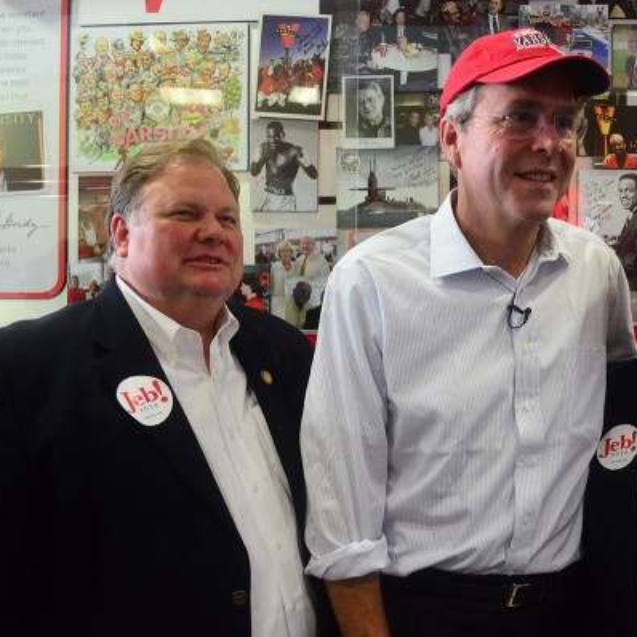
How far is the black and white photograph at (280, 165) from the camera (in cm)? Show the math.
Opposite edges: (284, 119), (284, 212)
Actual size: about 26.0 cm
Size in the image = 212 - 119 = 93 px
Focal length: about 840 px
Depth = focal length * actual size / size in the image = 840 * 26.0 / 93 = 234.8 cm
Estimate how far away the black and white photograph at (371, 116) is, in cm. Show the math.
Opposite edges: (368, 75), (368, 148)
Actual size: about 20.2 cm
Size in the image = 148 - 75 = 73 px
Depth = focal length * actual size / size in the image = 840 * 20.2 / 73 = 232.4 cm
